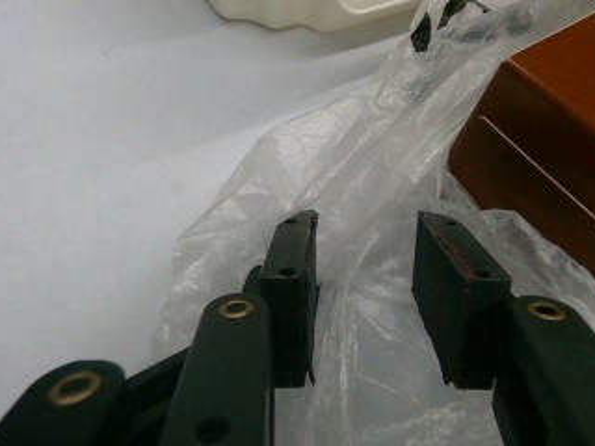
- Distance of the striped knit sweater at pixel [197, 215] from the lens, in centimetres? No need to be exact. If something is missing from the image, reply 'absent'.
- absent
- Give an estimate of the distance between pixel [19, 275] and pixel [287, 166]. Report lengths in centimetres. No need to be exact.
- Approximately 7 cm.
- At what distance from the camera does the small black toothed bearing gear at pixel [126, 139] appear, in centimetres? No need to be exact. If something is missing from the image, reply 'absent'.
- absent
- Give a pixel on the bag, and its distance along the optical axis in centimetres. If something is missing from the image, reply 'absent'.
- [343, 175], 11 cm
